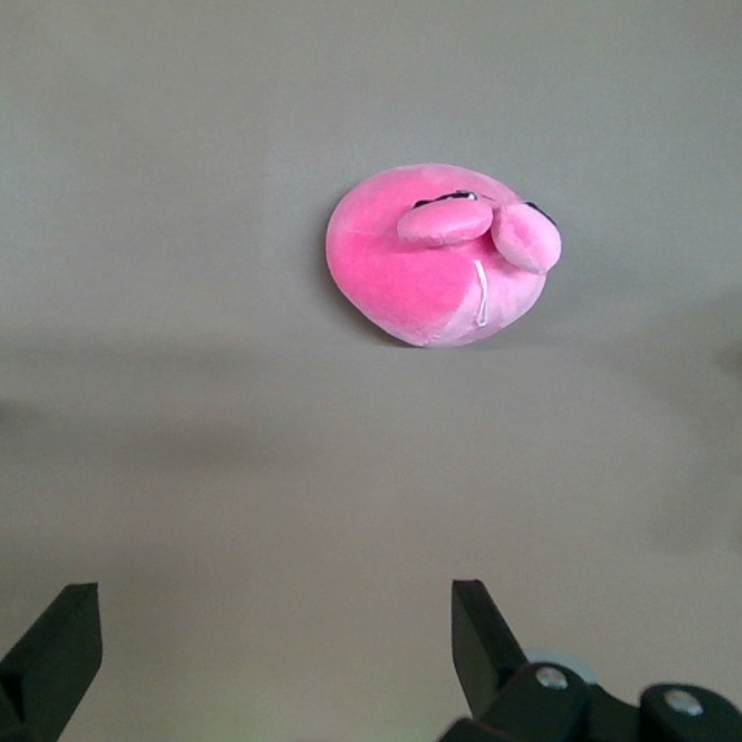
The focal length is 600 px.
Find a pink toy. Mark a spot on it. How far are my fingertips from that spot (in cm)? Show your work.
Where the fingertips would meet: at (276, 591), depth ≈ 16.4 cm
Pink toy: at (438, 251), depth ≈ 44.2 cm
Forward = object depth - fingertip depth = 44.2 - 16.4 = 27.8 cm
Right of the fingertips ≈ 10.1 cm
Down from the fingertips ≈ -15.0 cm
Straight-line distance = sqrt(forward^2 + right^2 + down^2) = sqrt(27.8^2 + 10.1^2 + (-15.0)^2) = 33.2 cm
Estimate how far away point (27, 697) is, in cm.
11.4
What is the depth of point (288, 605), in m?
0.646
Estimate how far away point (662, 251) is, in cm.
58.2
